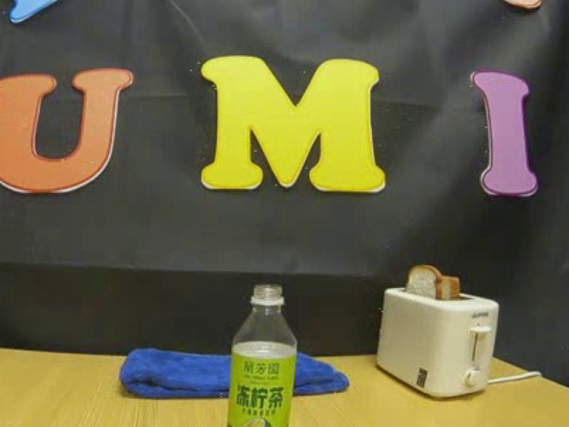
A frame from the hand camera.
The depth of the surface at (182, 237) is 0.746 m.
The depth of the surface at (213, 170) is 0.776 m.
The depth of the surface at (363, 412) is 0.526 m.
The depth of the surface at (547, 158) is 0.803 m.
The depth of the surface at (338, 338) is 0.772 m.
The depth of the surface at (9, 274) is 0.694 m.
